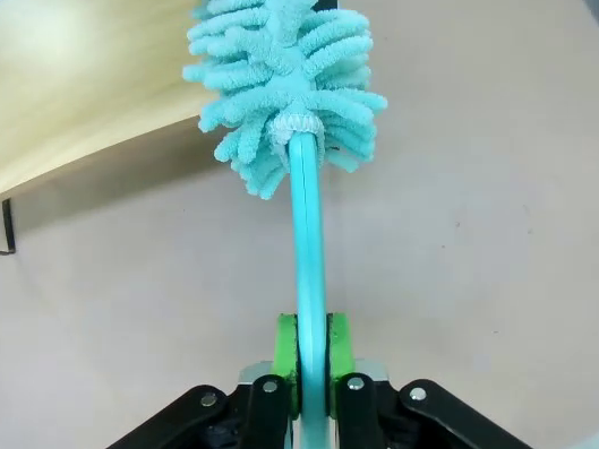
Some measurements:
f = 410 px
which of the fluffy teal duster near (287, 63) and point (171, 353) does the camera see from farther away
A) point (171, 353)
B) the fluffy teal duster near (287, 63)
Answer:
A
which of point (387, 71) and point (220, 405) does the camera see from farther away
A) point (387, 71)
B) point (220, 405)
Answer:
A
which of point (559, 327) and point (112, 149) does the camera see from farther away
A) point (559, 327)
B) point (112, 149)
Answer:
A
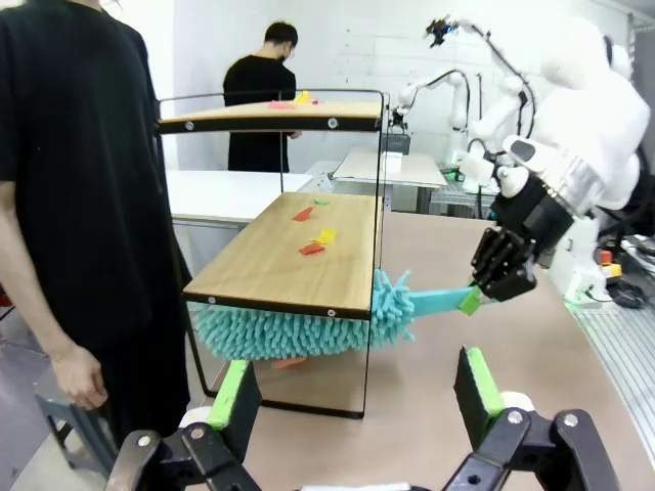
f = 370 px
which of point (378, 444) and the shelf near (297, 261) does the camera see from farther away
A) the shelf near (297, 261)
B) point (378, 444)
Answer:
A
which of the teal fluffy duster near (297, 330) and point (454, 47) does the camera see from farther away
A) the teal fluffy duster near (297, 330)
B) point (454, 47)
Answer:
B
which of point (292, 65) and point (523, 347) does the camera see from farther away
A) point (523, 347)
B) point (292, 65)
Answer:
B
